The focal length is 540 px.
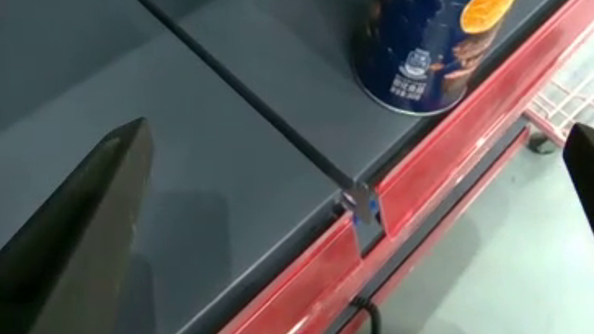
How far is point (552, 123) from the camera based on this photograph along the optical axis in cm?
135.9

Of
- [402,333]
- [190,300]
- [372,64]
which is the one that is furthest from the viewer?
[402,333]

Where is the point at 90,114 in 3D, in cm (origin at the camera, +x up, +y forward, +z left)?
(2.5, 26.8, 10.1)

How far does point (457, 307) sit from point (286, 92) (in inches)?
40.22

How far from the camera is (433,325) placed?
114.7cm

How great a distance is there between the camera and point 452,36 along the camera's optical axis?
240mm

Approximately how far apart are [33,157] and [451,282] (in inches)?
42.89

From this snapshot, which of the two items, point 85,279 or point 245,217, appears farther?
point 245,217

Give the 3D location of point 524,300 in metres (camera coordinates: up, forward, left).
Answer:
(-0.307, 1.204, -0.522)

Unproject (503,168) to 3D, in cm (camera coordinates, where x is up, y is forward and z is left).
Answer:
(-0.5, 135.6, -53.2)

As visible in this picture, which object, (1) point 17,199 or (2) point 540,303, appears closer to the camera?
(1) point 17,199

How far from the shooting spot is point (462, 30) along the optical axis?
237mm

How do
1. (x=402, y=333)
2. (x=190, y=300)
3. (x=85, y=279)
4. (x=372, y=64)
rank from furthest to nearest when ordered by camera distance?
(x=402, y=333), (x=372, y=64), (x=190, y=300), (x=85, y=279)

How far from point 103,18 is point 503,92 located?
23.9cm

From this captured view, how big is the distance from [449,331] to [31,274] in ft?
3.859

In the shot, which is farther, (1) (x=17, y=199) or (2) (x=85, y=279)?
(1) (x=17, y=199)

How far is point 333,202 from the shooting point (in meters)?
0.260

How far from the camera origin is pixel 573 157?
125 millimetres

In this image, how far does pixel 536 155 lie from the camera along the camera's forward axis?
4.560ft

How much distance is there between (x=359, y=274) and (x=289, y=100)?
0.335ft

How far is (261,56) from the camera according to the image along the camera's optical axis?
0.296 meters

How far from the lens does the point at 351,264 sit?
280 millimetres

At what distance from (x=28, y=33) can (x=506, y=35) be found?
272 mm
